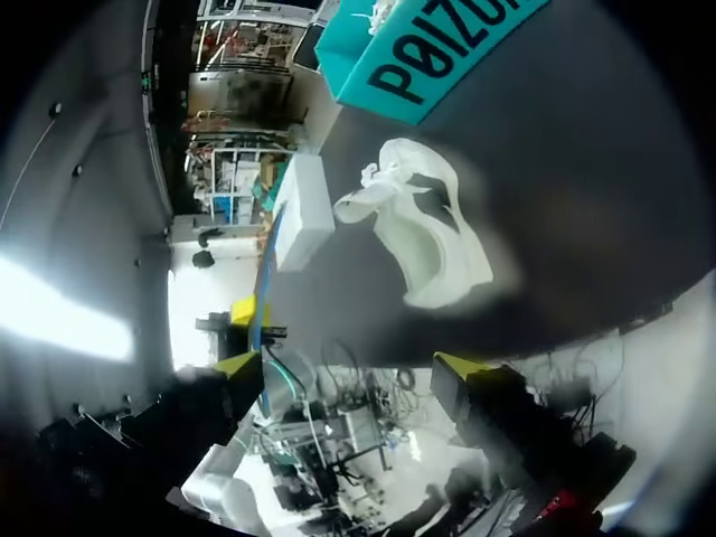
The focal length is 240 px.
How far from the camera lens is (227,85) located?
3304mm

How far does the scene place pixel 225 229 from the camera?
15.672 feet

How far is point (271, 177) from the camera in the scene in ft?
10.37

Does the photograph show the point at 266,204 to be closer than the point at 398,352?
No

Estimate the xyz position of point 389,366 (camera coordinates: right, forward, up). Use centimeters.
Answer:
(8.6, 48.5, -20.8)

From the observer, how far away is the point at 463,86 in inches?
9.71

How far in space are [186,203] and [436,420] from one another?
603.5 centimetres

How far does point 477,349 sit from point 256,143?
387.7cm

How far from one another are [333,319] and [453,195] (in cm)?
53.4

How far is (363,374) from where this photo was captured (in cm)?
201.2

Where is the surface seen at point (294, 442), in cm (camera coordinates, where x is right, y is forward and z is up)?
(-52.6, 176.6, -161.6)

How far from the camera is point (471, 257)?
265mm

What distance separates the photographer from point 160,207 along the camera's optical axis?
360.0 cm

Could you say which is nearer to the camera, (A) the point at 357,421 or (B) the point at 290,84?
(A) the point at 357,421

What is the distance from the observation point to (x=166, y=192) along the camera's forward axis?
3.55 metres

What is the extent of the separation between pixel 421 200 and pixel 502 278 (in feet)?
0.47

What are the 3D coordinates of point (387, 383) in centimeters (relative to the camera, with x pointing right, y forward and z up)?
(30.2, 176.0, -90.8)

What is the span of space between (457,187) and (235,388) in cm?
34.1

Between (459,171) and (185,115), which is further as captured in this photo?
(185,115)

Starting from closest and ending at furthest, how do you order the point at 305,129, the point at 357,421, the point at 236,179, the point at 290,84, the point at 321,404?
the point at 357,421 → the point at 321,404 → the point at 305,129 → the point at 236,179 → the point at 290,84

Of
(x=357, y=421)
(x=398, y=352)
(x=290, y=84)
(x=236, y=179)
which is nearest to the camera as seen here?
(x=398, y=352)

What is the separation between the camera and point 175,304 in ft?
12.10

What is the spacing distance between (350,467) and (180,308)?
411.6 cm
